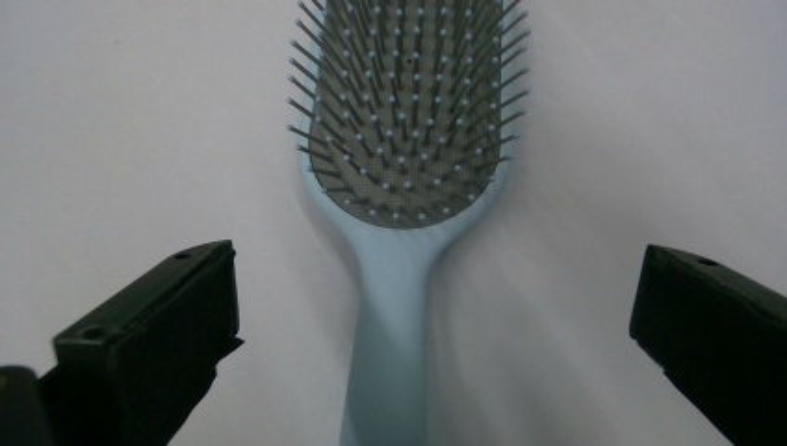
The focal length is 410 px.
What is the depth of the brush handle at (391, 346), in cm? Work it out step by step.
Real size ≈ 2.0 cm
Endpoints: (354, 345), (423, 347)
Size in pixels = sqrt((423 - 354)^2 + (347 - 345)^2) = 69 px
Depth = focal length * real size / size in pixels = 410 * 2.0 / 69 = 11.9 cm
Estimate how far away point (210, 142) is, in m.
0.153
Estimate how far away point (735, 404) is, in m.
0.065
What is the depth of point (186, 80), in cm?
15.9
